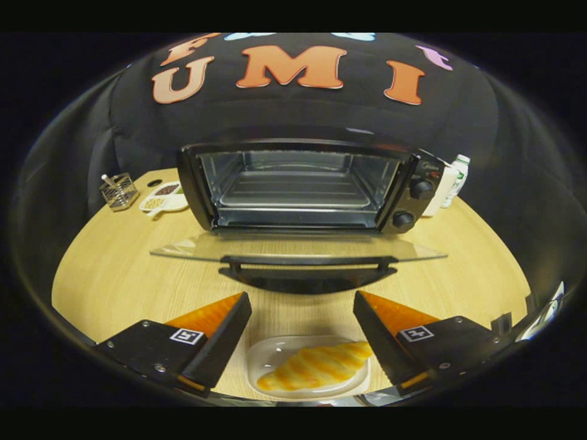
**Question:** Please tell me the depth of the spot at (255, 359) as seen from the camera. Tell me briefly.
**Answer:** 18.0 cm or so.

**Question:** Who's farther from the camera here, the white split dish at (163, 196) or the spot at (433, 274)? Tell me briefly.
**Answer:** The white split dish at (163, 196) lies farther out.

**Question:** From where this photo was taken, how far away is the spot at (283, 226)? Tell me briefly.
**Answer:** Looks like 35.4 cm.

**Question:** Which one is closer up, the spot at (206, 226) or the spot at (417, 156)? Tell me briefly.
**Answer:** It's the spot at (417, 156).

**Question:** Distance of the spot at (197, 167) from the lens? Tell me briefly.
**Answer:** Approximately 25.0 cm.

